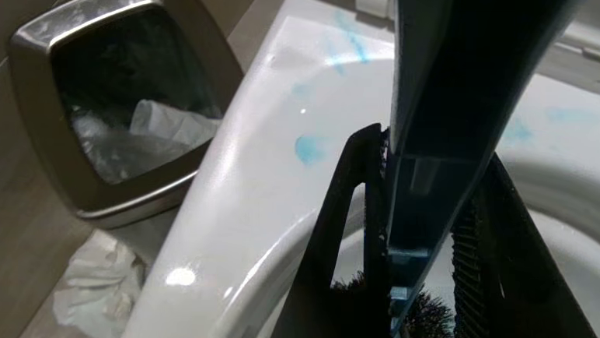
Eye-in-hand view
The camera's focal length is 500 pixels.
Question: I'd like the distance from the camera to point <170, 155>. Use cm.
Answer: 53.0 cm.

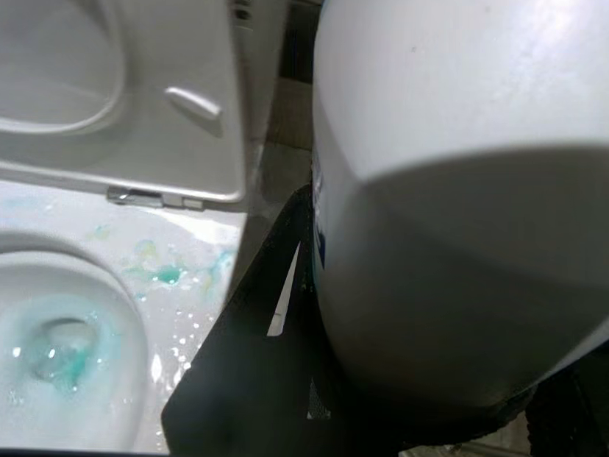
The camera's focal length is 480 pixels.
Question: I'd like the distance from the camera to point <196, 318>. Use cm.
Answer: 51.8 cm.

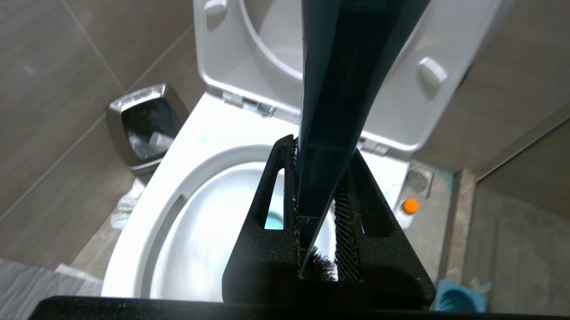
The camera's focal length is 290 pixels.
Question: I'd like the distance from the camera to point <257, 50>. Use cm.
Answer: 42.9 cm.

